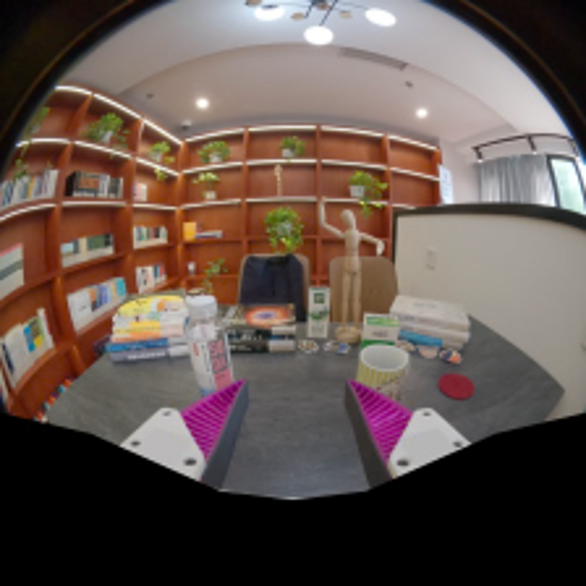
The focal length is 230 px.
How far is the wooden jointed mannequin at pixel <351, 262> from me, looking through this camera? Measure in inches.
21.0 in.
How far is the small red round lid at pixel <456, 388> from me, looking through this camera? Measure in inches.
13.2 in.
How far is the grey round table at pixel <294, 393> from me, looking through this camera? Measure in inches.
15.0 in.
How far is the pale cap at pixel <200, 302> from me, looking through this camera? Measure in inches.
10.1 in.
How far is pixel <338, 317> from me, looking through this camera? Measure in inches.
46.7 in.
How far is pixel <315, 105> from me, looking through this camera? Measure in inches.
69.8 in.
